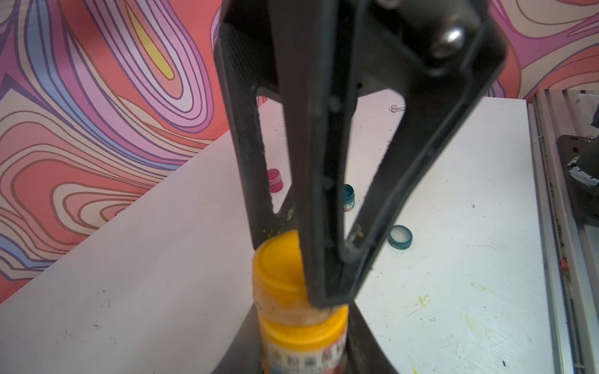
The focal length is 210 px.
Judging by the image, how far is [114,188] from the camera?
0.465 m

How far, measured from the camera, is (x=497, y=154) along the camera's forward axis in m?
0.396

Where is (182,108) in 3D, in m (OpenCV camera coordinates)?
(-0.308, -0.184, 0.549)

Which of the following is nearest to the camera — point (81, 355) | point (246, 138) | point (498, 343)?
point (246, 138)

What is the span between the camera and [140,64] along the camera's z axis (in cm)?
45.6

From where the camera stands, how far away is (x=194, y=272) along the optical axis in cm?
33.6

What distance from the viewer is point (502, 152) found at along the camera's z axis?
397 mm

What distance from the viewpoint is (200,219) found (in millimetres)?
415

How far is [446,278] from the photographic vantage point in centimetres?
26.9

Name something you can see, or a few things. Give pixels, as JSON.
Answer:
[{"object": "yellow lid", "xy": [278, 269]}, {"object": "pink jar", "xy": [275, 181]}]

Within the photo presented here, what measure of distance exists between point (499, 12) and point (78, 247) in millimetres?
1016

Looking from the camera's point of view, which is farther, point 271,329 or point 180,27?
point 180,27

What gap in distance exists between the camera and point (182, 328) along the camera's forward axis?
0.281 metres

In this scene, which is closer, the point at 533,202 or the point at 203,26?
the point at 533,202

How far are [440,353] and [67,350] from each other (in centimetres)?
47.7

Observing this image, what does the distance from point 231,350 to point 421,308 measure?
0.267 metres

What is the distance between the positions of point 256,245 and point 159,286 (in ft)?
1.080

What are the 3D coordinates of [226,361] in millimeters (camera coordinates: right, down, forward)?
(-22, 49, 61)
